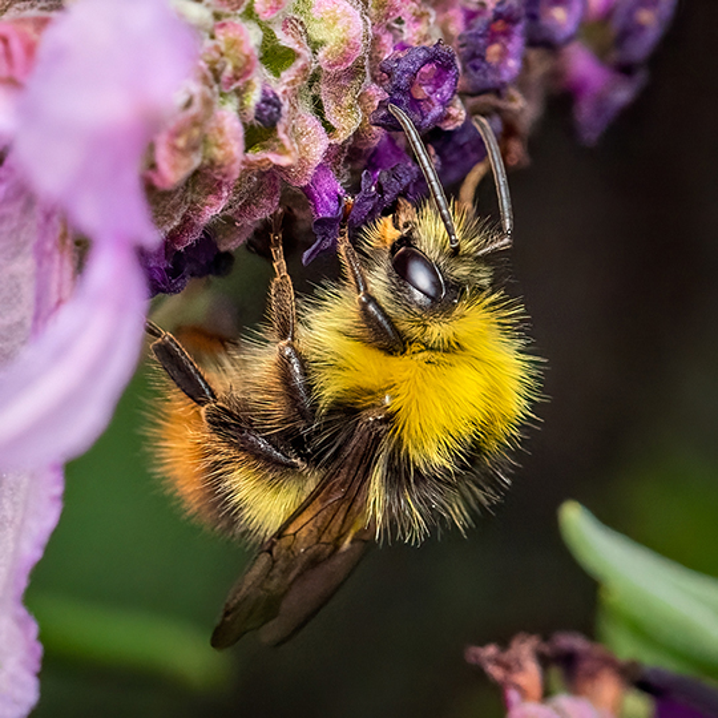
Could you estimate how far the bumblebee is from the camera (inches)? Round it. Around 3 inches.
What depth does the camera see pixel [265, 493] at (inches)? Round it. Its depth is about 3 inches.
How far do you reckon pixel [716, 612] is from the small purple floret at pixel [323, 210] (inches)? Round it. It comes to 1 inch.
